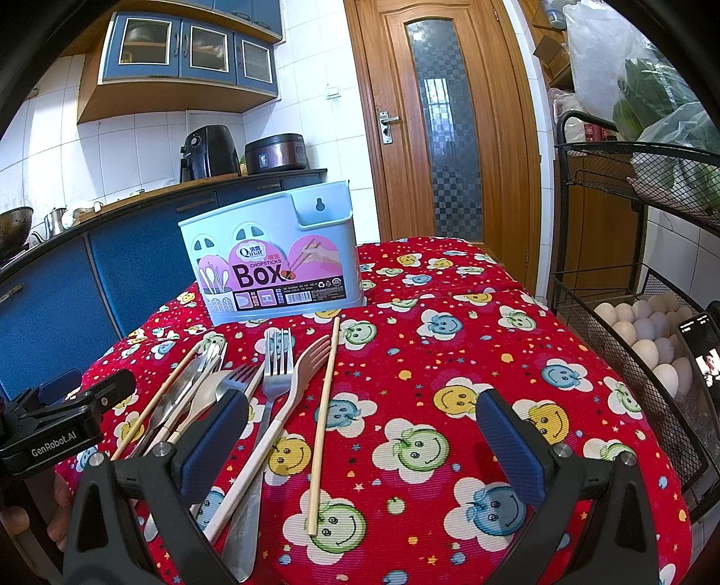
<question>How far do you reckon the spot at [192, 326] is from the steel fork located at [275, 360]?
[1] 45.0 cm
[2] 20.6 cm
[3] 4.3 cm
[4] 9.4 cm</question>
<answer>[2]</answer>
<question>What's the z-distance of the beige plastic fork located at [301, 376] from the camera?
[1] 12.4 cm
[2] 26.9 cm
[3] 18.3 cm</question>
<answer>[3]</answer>
<question>How much further from the lens than the wooden chopstick located at [323, 427] is the steel fork located at [275, 360]?
[1] 3.2 cm
[2] 6.7 cm
[3] 2.2 cm
[4] 4.7 cm</question>
<answer>[2]</answer>
<question>Estimate depth: the table located at [495, 314].
[1] 45.2 cm
[2] 23.2 cm</question>
<answer>[2]</answer>
<question>In terms of distance to the camera, which is greater: the spot at [379, 199] or the spot at [192, 326]?
[1] the spot at [192, 326]
[2] the spot at [379, 199]</question>
<answer>[2]</answer>
<question>Using depth, how far is the beige plastic fork located at [301, 376] from the spot at [392, 204]?
[1] 53.8 cm
[2] 85.2 cm
[3] 134.8 cm</question>
<answer>[3]</answer>
<question>Is the spot at [217, 223] further away from the camera than the spot at [538, 176]?
[1] No
[2] Yes</question>
<answer>[1]</answer>
<question>In the actual world, the table located at [495, 314] is how far from the wooden chopstick located at [323, 427]?
[1] 17.9 cm
[2] 9.9 cm</question>
<answer>[1]</answer>
